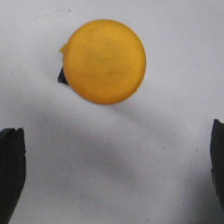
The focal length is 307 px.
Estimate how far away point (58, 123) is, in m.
0.207
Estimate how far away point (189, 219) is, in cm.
21.9
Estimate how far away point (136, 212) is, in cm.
21.3
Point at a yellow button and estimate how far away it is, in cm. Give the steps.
Location: (105, 62)
Endpoints: (103, 19), (103, 104)
Size in the image = 104 − 19 = 85 px
Actual size ≈ 3.9 cm
Depth = focal length × actual size / size in the image = 307 × 3.9 / 85 = 14.1 cm
